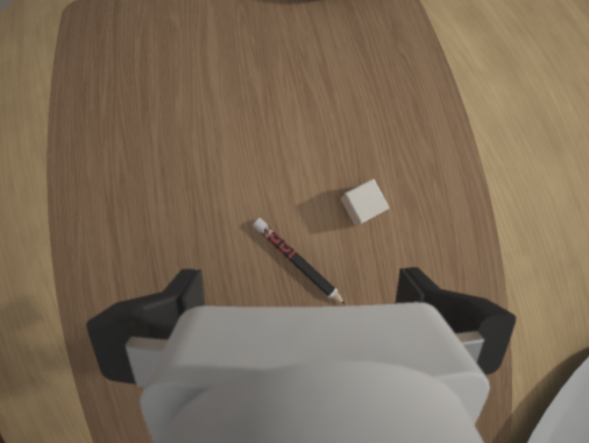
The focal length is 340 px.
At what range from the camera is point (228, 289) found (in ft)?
0.81

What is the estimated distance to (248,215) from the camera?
0.25 m

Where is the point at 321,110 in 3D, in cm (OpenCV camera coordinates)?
(2.2, -8.8, 26.2)

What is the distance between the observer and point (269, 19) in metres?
0.27

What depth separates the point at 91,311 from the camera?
24.3 cm

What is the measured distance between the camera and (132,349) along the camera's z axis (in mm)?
90

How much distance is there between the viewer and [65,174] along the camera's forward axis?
0.26 meters

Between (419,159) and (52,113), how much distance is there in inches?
13.31

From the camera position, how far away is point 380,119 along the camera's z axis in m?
0.26

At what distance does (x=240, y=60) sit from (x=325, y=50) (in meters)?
0.07

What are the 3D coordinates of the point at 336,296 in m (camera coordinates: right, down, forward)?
(0.031, 0.054, 0.240)

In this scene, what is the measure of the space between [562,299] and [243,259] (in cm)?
29.4

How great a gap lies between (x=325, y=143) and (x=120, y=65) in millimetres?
204

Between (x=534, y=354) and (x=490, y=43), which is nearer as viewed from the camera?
(x=534, y=354)

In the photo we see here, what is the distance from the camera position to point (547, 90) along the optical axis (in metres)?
0.27
